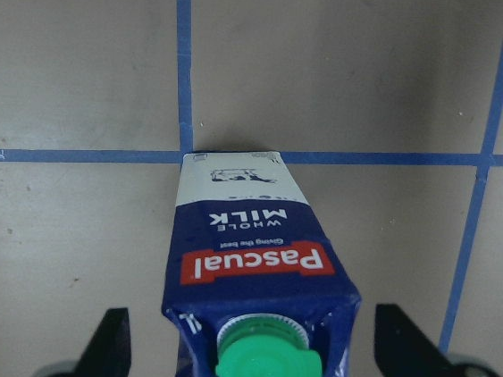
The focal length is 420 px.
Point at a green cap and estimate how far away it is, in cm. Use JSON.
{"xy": [262, 347], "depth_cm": 14.0}
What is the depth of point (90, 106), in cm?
31.1
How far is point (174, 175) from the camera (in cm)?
32.9
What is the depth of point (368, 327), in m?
0.38
